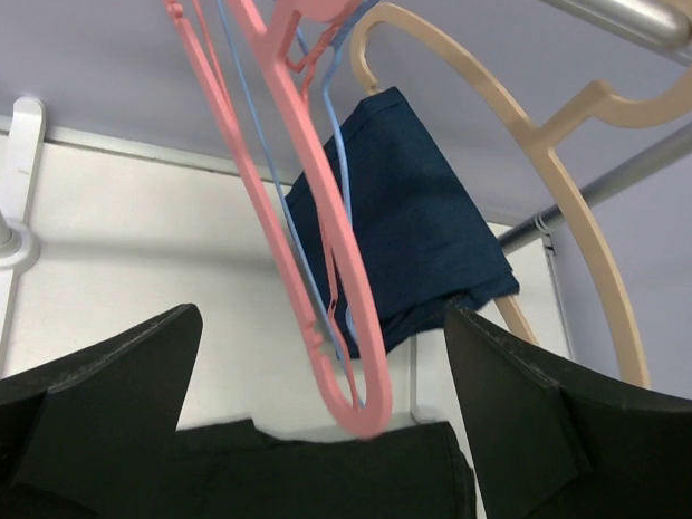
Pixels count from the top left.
The range from the camera to the spot at pixel (221, 61) is 46.7cm.
From the viewpoint of this photo, the spot at pixel (156, 115) is 54.3cm away.
The estimated depth of the spot at pixel (336, 23) from the camera is 20.1cm.
